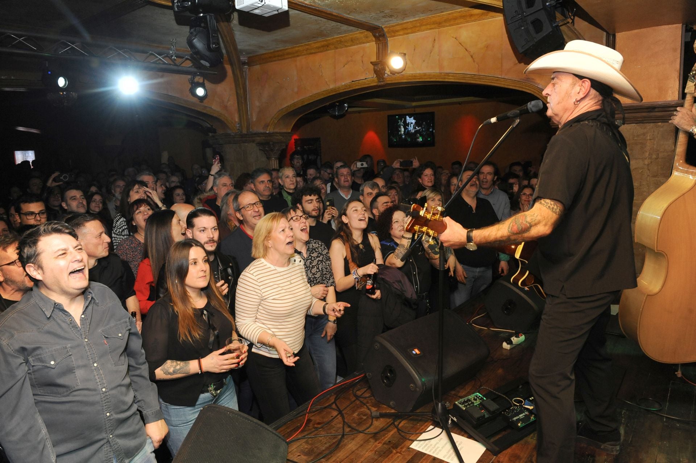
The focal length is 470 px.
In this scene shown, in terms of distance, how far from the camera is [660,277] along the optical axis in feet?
8.23

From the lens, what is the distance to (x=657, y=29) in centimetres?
398

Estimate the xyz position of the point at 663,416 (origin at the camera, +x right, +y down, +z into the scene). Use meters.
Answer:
(1.67, 0.98, 2.50)

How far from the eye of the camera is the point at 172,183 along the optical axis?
8148 millimetres

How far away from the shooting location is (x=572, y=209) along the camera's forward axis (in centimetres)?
188

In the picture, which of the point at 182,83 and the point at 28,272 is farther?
the point at 182,83

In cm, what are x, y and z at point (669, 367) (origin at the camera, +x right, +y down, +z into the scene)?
(203, 86, 299)

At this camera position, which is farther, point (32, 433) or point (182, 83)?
point (182, 83)

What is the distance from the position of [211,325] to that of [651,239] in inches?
91.6

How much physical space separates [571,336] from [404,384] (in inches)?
35.9

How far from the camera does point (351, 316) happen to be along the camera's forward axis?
10.6ft

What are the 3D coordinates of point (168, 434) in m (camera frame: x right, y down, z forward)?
(-0.87, 0.98, 2.28)

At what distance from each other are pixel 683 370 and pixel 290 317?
2483mm

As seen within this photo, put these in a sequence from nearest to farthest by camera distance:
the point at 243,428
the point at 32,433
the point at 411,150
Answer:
the point at 32,433 < the point at 243,428 < the point at 411,150

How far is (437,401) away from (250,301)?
110 centimetres

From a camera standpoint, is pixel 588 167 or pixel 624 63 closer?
pixel 588 167

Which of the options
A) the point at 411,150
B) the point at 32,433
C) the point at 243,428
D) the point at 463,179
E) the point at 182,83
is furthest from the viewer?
the point at 411,150

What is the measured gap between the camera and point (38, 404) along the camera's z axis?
165 centimetres

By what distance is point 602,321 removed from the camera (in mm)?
2100

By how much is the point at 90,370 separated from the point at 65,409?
0.14 m

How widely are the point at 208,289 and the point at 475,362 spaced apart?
1.56 m

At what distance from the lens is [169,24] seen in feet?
17.5

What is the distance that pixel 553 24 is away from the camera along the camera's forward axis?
384cm
